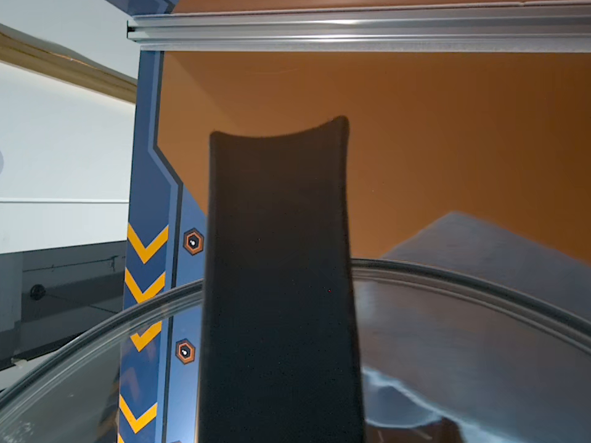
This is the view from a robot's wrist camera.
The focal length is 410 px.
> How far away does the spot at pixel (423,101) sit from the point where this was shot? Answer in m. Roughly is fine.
Looking through the camera, the spot at pixel (423,101) is about 0.62 m away.
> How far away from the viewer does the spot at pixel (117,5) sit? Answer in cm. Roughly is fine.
The camera is separated from the spot at pixel (117,5) by 71 cm.
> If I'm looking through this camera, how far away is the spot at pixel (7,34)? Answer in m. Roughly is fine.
Looking through the camera, the spot at pixel (7,34) is about 1.59 m away.
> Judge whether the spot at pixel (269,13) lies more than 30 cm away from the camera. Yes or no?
yes
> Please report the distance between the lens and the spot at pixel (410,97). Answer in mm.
The distance between the lens and the spot at pixel (410,97) is 623 mm.
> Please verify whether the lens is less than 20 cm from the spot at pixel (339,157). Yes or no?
yes
